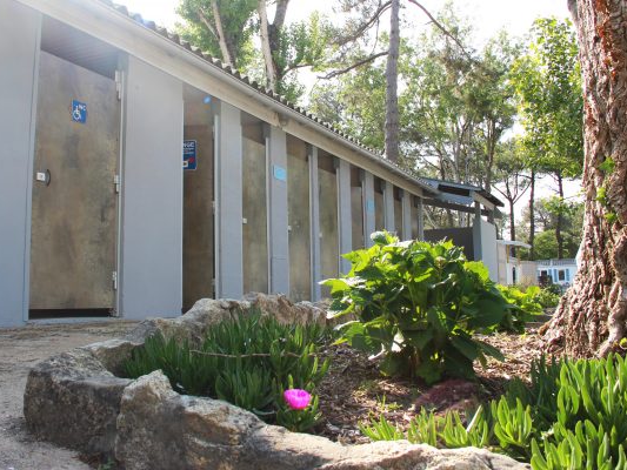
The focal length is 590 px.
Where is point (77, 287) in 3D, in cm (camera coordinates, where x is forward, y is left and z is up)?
(644, 259, -57)

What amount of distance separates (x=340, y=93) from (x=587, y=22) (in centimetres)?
2685

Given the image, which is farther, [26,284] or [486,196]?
[486,196]

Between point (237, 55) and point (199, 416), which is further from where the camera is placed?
point (237, 55)

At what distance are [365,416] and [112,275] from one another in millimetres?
4720

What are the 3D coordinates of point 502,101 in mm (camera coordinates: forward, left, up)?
(27234, -8743, 6164)

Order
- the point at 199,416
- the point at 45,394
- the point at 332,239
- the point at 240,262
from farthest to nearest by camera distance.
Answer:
the point at 332,239, the point at 240,262, the point at 45,394, the point at 199,416

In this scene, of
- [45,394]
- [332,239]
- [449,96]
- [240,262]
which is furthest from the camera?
[449,96]

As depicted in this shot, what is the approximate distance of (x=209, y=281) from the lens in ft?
27.3

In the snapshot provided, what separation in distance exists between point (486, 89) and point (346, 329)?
23945mm

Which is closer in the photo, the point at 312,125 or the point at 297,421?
the point at 297,421

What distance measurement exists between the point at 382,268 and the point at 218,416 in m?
1.26

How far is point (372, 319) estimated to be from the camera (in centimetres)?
305

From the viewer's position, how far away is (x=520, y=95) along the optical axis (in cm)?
1288

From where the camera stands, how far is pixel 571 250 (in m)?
56.4

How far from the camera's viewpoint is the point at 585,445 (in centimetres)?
168

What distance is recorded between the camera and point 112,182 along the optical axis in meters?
6.76

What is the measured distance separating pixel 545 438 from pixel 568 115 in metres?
11.3

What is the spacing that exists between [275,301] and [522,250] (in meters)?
51.8

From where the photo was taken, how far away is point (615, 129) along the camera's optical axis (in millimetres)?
3268

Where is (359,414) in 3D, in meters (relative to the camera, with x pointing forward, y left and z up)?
(2.64, -0.21, -0.80)

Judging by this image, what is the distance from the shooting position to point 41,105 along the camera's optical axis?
20.6 ft

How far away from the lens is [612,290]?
10.5 feet
